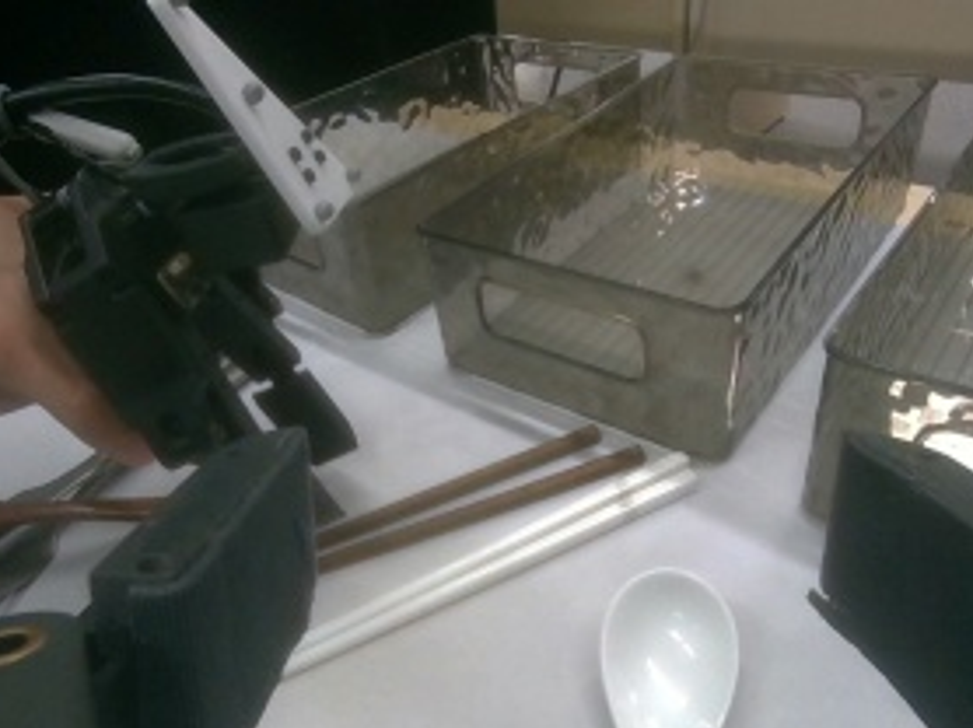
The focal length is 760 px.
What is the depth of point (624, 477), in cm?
31.5
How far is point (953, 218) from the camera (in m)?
0.36
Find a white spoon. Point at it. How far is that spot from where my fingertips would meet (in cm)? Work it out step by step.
Where the fingertips would meet: pixel (559, 465), depth ≈ 11.2 cm
White spoon: pixel (666, 656), depth ≈ 24.0 cm
Ahead = object depth - fingertip depth = 24.0 - 11.2 = 12.8 cm
Right of the fingertips ≈ 4.4 cm
Down from the fingertips ≈ 6.8 cm
Straight-line distance = √(ahead² + right² + down²) = √(12.8² + 4.4² + 6.8²) = 15.1 cm
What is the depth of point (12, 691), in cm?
5.5
